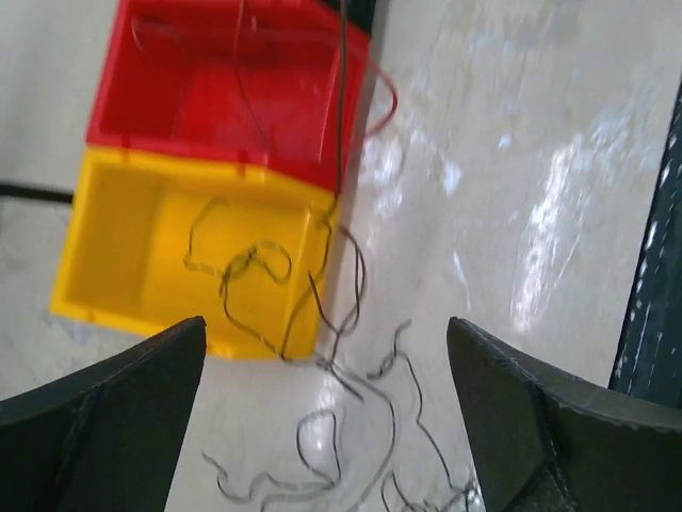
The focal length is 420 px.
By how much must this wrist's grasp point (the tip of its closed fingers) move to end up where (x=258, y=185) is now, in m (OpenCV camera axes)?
(-0.049, -0.072, 0.117)

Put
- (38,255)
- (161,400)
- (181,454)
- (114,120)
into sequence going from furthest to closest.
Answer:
1. (38,255)
2. (181,454)
3. (114,120)
4. (161,400)

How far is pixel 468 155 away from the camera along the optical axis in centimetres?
31.8

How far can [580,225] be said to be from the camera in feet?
0.981

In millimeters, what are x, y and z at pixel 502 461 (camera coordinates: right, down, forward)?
(38, 49, 100)

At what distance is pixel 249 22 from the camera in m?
0.292

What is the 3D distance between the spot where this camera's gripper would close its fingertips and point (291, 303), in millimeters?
141

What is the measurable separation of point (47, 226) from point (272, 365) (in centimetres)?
25.3

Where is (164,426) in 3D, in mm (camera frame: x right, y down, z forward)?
(-51, 46, 114)

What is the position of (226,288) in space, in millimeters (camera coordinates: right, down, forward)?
(-100, 24, 342)

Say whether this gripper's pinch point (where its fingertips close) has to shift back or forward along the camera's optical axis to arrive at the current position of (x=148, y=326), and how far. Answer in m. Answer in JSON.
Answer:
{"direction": "forward", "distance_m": 0.119}

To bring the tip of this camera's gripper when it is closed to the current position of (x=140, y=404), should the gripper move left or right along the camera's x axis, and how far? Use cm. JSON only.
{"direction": "left", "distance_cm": 4.3}

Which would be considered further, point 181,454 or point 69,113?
point 69,113

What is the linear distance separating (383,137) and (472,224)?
99 millimetres

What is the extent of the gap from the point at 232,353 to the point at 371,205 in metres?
0.153

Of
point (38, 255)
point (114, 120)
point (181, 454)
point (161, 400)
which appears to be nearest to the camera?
point (161, 400)

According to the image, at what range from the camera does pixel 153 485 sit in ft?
0.354

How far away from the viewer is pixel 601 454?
0.062m

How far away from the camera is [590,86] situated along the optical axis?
0.306 meters

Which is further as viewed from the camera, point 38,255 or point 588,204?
point 38,255

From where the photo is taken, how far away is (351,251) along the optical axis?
329mm

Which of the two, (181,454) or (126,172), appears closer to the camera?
(126,172)

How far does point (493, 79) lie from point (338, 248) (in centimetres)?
17.8

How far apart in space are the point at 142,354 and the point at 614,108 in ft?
1.128

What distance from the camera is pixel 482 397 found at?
0.373ft

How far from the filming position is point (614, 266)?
0.958 feet

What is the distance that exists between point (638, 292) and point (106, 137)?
387mm
